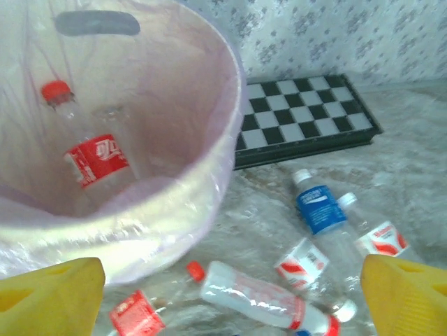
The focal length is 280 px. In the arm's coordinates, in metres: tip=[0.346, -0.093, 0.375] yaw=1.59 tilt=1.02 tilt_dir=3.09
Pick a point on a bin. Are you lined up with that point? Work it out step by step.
Bin: pixel (209, 175)
Spot straight below the gripper: (201, 326)
Error right in the picture ≈ -0.008 m, ignoring height (the point only appears right of the landing spot because of the viewpoint)
Error up in the picture ≈ 0.076 m
Picture right, in the arm's axes = (cos(yaw), sin(yaw)) = (cos(1.59), sin(1.59)) = (-0.019, 1.000)
Picture up, in the arm's axes = (-sin(yaw), cos(yaw)) = (-1.000, -0.019)
Move = error right * picture right + error up * picture up = -0.008 * (-0.019, 1.000) + 0.076 * (-1.000, -0.019) = (-0.076, -0.009) m
Goal = tip + move = (0.346, -0.093) + (-0.076, -0.009) = (0.270, -0.102) m
Distance to move = sqrt((-0.076)^2 + (-0.009)^2) = 0.077 m
Lined up (within 0.02 m)? 0.077 >= 0.02, so no
